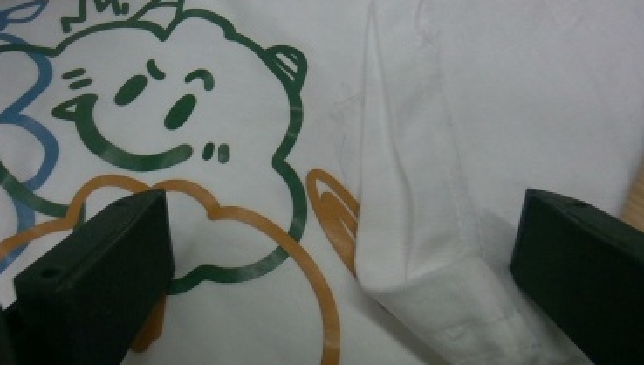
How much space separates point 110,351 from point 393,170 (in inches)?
3.26

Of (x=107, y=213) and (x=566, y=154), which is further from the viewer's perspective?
(x=566, y=154)

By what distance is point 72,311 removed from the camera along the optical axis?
2.17 inches

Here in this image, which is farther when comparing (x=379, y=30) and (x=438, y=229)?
(x=379, y=30)

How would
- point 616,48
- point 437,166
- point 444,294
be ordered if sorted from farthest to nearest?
point 616,48, point 437,166, point 444,294

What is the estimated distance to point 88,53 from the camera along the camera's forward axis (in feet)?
0.432

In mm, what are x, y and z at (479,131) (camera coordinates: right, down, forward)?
(49, -16, 120)

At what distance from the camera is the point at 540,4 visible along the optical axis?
148 mm

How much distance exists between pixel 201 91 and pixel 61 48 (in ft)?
0.189

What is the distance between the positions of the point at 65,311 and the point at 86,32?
0.122m

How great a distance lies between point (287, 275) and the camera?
0.098m

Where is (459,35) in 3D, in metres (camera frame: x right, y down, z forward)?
(0.050, -0.054, 0.140)

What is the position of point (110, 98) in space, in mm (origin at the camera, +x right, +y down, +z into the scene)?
(-70, -28, 122)

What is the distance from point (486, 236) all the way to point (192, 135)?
9.0cm

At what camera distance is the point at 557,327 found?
8.4 cm

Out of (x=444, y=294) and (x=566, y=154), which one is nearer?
(x=444, y=294)

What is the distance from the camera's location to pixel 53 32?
136 millimetres

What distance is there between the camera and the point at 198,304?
94 mm

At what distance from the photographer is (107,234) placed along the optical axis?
6.6 cm

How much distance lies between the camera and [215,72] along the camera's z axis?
12.9 centimetres

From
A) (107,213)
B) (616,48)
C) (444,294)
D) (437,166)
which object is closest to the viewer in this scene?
(107,213)

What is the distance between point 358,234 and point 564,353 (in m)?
0.052

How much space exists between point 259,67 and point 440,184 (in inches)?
2.84
